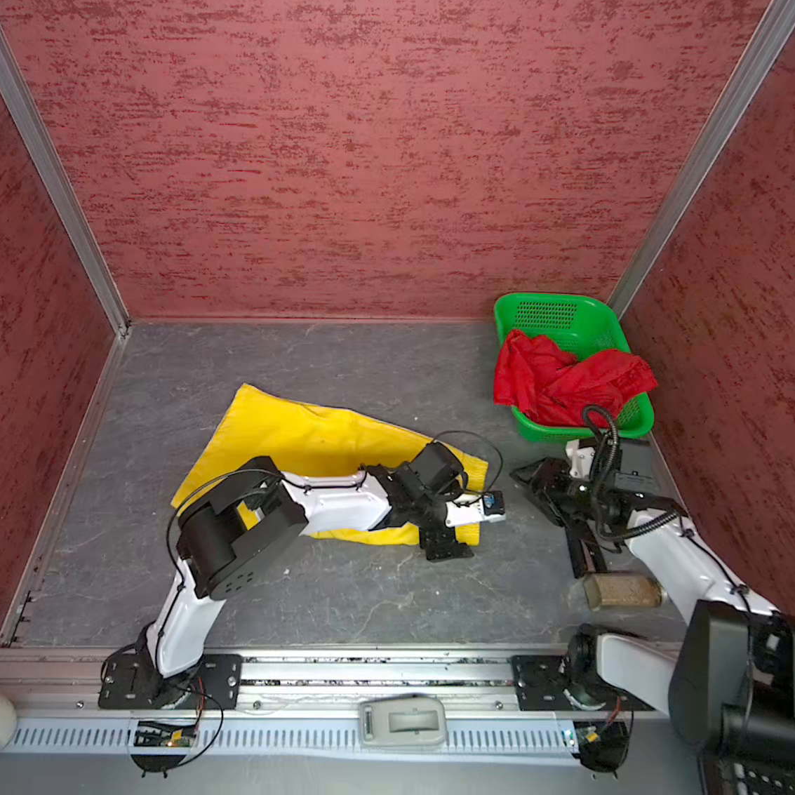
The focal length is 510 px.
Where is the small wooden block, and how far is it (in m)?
(602, 590), 0.800 m
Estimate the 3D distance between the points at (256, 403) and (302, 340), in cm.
22.7
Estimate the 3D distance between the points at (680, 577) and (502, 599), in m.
0.361
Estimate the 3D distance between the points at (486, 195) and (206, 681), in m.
0.974
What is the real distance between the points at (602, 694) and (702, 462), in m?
0.493
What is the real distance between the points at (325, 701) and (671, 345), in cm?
93.6
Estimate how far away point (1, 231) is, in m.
0.841
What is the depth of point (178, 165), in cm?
96.2
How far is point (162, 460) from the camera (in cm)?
99.5
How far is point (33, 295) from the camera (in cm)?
93.1
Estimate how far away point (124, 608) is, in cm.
82.3
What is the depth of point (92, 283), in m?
1.141
